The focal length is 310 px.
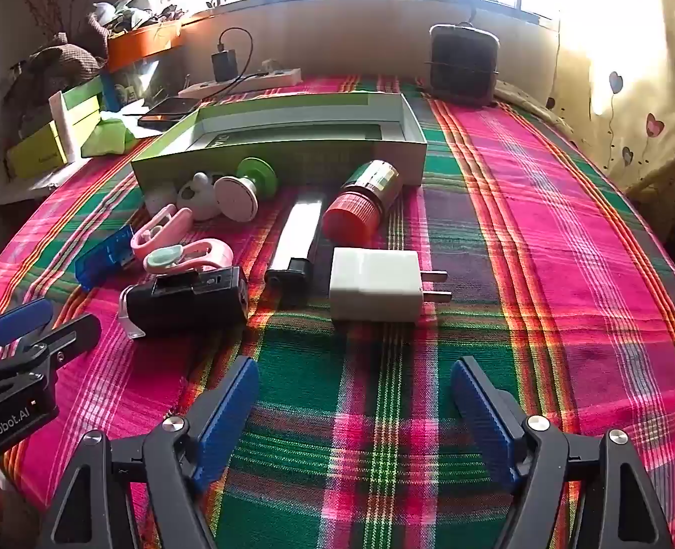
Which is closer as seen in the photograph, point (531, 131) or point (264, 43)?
point (531, 131)

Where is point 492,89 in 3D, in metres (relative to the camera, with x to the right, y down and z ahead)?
(0.238, -0.293, 0.373)

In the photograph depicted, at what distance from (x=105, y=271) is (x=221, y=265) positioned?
3.90 inches

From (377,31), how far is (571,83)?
0.428m

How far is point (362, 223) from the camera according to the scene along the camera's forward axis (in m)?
0.152

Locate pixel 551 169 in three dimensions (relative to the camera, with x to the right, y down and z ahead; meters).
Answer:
(0.223, -0.112, 0.251)

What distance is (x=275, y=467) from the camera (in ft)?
0.307

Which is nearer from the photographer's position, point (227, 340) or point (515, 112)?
point (227, 340)

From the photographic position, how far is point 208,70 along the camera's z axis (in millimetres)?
613

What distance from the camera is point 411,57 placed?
0.526 metres

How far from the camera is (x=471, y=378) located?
0.307ft

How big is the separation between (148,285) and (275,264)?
66mm

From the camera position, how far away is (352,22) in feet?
1.630

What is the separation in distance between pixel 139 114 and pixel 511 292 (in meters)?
0.496

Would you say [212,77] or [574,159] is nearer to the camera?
[574,159]

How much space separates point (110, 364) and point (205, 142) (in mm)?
268

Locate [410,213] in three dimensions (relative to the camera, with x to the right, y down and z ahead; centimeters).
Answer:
(4.7, -4.0, 19.4)

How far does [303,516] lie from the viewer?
8.1cm

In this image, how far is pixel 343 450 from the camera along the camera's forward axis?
98 millimetres

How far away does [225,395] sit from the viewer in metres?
0.085

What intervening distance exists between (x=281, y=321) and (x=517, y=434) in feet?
0.345

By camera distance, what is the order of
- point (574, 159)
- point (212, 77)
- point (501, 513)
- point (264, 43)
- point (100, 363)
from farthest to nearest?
point (212, 77) > point (264, 43) > point (574, 159) > point (100, 363) > point (501, 513)

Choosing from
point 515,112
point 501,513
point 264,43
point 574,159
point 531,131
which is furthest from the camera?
point 264,43
